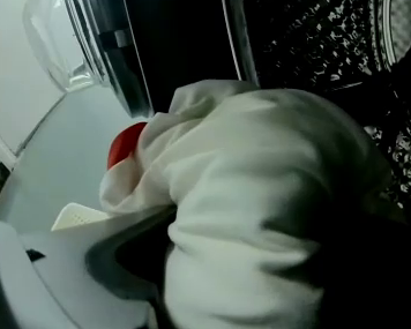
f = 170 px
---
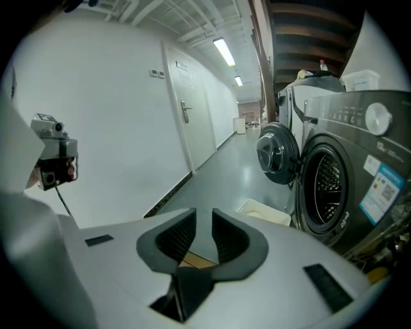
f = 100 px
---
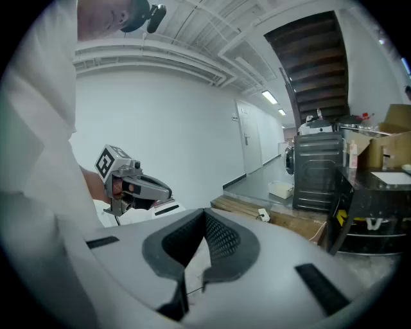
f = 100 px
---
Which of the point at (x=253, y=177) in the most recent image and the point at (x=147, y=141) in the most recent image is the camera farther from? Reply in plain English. That's the point at (x=253, y=177) in the most recent image.
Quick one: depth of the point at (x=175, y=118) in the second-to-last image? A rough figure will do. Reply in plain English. 119 centimeters from the camera.
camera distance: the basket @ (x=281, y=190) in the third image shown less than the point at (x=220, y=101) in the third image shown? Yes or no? yes
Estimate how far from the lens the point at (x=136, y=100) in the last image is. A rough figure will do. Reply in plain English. 103 centimeters from the camera.
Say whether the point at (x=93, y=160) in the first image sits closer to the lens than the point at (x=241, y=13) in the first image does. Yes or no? no
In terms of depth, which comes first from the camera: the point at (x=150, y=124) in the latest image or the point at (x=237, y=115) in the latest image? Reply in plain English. The point at (x=150, y=124) in the latest image is nearer.
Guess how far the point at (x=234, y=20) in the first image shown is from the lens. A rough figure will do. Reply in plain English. Roughly 12 centimeters.
